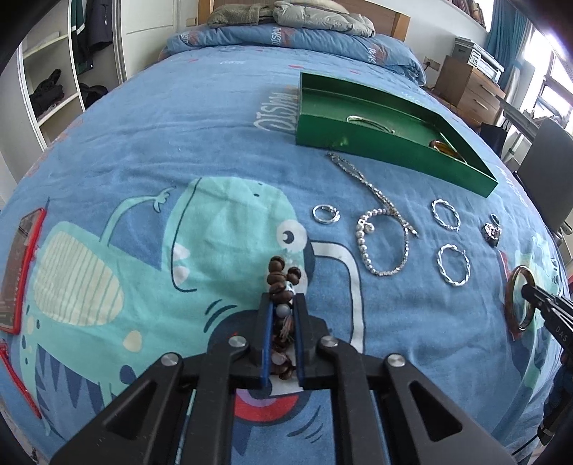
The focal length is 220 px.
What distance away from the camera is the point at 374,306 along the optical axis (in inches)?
5.20

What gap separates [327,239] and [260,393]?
0.110 metres

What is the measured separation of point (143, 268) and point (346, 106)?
348 millimetres

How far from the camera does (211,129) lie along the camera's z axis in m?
0.216

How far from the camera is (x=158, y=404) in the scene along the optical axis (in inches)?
1.61

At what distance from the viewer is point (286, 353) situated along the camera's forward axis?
10.2cm

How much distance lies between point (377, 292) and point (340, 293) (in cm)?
2.8

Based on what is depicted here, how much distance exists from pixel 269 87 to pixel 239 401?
418 millimetres

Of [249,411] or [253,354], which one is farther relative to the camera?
[249,411]

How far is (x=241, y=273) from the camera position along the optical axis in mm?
136

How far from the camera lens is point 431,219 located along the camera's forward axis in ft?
0.571

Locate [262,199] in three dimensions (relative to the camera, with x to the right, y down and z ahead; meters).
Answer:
(-0.016, -0.032, 0.165)

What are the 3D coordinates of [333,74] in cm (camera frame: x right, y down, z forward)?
(13.3, -44.7, 45.6)

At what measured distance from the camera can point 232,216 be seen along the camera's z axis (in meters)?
0.155

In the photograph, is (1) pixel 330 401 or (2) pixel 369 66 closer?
(1) pixel 330 401

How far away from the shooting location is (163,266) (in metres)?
0.133

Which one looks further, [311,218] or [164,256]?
[311,218]
